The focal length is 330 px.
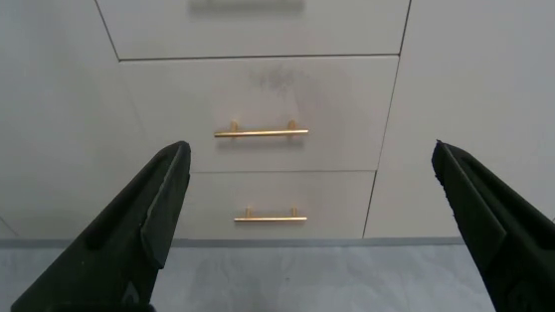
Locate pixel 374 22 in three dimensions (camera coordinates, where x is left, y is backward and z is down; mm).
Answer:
(-128, -424, -177)

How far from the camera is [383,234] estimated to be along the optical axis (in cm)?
77.8

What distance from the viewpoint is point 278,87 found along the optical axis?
0.50 metres

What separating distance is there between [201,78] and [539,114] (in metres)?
0.55

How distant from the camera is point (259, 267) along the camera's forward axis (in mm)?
751

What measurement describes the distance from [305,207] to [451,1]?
1.517 ft

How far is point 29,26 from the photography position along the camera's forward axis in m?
0.45

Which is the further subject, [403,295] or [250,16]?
[403,295]

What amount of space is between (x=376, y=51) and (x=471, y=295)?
575 millimetres

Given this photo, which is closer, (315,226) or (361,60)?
(361,60)

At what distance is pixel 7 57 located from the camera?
1.593ft

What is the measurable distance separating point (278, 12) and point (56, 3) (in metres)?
0.29

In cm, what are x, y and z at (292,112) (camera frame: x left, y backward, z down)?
(-2.6, -53.1, -7.0)

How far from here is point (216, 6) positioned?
419 mm

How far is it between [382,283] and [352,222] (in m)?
0.15

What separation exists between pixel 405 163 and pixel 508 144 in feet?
0.60

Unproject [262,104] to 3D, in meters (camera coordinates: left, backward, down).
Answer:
(0.024, -0.522, -0.082)

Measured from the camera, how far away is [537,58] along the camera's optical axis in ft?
1.48

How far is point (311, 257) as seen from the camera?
76.0 cm

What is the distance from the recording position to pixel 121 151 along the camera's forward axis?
61.0 cm

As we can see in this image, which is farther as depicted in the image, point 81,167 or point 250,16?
point 81,167
